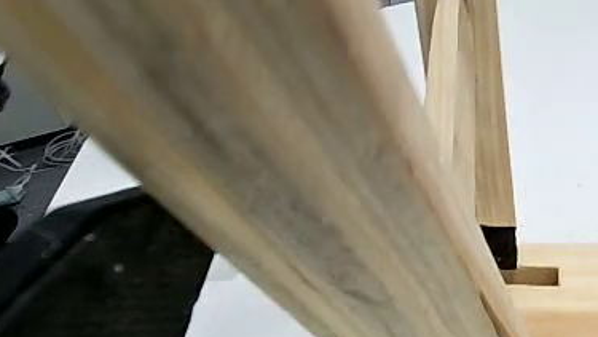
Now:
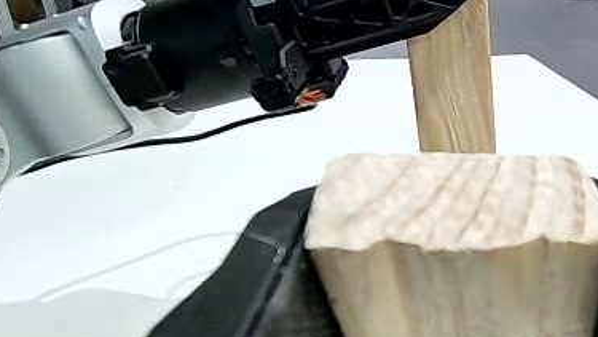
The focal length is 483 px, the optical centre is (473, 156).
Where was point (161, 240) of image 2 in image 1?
hidden
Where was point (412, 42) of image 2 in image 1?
moved
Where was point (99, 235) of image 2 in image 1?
hidden
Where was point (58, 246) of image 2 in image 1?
hidden
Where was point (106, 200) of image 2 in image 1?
hidden
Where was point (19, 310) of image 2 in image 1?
hidden
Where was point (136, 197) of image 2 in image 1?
hidden
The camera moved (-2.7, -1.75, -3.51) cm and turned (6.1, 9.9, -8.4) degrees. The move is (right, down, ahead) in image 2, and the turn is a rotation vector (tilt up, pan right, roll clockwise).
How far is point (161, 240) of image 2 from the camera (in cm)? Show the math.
Match in image 1: hidden, so can't triangulate
Depth ≈ 35.8 cm
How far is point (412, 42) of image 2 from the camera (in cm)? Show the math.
Match in image 1: it moved, so can't triangulate
Depth ≈ 21.9 cm
